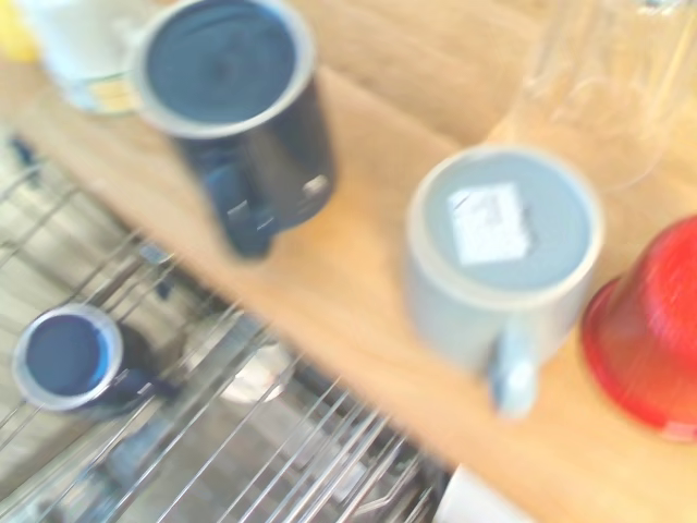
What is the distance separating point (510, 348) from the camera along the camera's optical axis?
31.3 centimetres

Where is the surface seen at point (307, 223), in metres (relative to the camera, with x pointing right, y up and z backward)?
(-0.032, 0.026, -0.408)

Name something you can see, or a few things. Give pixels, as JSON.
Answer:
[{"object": "dark navy mug", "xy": [234, 97]}, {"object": "slate grey-blue mug", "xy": [500, 262]}, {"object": "red cup", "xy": [648, 338]}]

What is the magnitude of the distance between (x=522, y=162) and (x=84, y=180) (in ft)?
0.974

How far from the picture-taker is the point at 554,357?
35.9cm

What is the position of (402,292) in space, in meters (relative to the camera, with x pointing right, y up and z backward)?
(0.026, -0.016, -0.384)

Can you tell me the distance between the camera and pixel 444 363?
36.4 cm

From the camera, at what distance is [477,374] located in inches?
14.03

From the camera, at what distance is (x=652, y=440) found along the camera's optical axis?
0.338 meters

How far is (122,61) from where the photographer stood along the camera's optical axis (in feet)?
1.465

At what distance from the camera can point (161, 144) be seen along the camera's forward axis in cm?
45.9

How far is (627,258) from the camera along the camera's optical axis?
1.261ft
